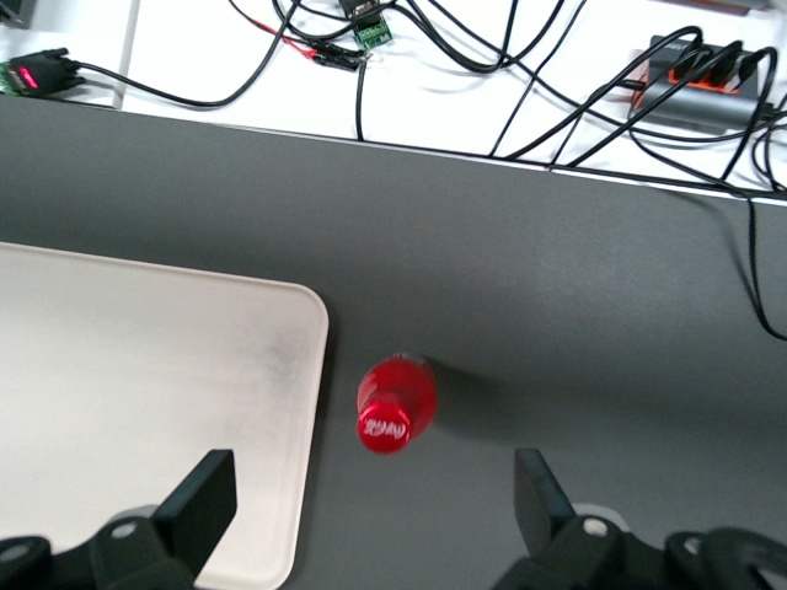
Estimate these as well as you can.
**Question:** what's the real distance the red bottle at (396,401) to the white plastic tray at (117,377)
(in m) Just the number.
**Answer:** 0.313

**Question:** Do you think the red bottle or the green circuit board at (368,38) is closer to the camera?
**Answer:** red bottle

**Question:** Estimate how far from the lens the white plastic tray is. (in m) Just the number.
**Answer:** 0.422

